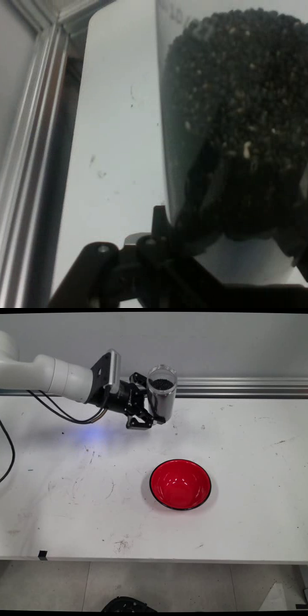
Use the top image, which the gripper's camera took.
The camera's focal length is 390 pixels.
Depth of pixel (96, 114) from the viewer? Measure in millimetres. 595 millimetres
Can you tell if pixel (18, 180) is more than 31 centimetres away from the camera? yep
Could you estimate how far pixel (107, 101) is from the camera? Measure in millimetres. 600 millimetres
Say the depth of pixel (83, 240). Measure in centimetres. 45.9 centimetres
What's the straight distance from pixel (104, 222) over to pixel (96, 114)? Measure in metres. 0.198 metres
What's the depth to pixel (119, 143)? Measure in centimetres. 53.0 centimetres
